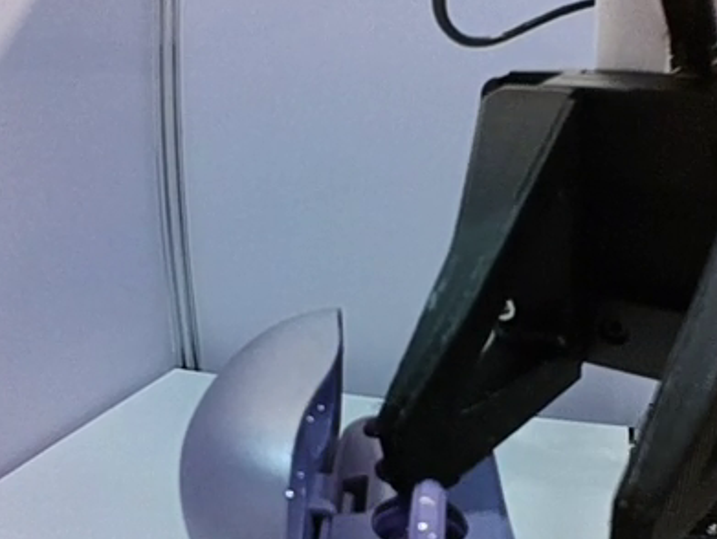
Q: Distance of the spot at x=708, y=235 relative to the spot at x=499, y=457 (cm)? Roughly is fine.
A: 63
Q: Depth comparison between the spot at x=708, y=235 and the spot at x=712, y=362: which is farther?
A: spot at x=708, y=235
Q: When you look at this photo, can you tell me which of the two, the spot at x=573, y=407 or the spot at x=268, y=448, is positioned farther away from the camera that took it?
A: spot at x=573, y=407
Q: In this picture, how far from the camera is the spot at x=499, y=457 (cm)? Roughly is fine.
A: 69
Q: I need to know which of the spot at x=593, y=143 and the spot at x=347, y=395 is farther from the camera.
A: spot at x=347, y=395
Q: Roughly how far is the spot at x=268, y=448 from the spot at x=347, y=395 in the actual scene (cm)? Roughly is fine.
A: 83
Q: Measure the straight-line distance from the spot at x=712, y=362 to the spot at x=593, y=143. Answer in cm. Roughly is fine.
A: 7
